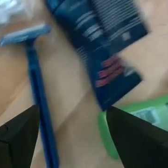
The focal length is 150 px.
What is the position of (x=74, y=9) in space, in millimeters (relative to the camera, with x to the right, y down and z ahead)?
(-7, -51, 105)

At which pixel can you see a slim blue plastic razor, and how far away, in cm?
(38,91), 11.4 cm

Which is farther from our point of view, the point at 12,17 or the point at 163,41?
the point at 163,41

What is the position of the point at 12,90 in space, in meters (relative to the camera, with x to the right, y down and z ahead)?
(-0.057, 0.005, 0.114)

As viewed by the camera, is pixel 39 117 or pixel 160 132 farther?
pixel 39 117

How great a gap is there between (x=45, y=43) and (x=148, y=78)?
9.5 cm

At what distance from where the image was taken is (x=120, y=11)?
125 mm

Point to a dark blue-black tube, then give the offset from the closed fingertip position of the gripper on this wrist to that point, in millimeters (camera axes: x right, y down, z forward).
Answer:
[105,42], offset (22, -50, 1)

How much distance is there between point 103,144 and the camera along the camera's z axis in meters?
0.132

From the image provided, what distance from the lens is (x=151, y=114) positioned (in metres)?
0.123

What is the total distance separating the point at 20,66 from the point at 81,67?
1.98 inches

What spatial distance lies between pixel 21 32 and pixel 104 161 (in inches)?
4.99

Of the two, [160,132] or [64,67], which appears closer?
[160,132]

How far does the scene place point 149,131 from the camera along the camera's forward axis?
0.073m

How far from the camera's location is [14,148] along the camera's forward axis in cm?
5.9

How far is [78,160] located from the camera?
0.416 ft

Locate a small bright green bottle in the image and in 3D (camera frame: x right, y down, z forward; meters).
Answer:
[151, 118], at (0.050, 0.026, 0.122)

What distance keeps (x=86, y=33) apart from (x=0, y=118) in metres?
0.093

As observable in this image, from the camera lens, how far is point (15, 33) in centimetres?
10.9

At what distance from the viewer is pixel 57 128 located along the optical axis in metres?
0.123
